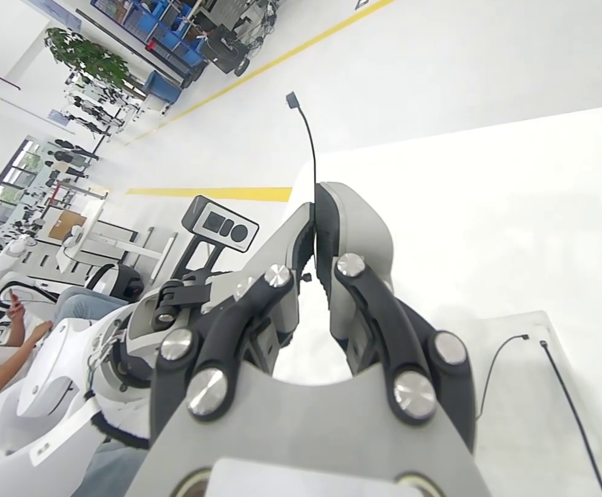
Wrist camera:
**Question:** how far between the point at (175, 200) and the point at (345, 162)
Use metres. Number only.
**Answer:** 2.90

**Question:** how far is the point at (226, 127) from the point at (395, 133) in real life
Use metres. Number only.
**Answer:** 2.10

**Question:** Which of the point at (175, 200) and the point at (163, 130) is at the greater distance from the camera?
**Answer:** point at (163, 130)

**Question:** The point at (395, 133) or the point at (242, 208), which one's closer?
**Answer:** point at (395, 133)

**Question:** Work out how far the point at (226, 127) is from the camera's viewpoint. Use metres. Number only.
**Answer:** 2.76

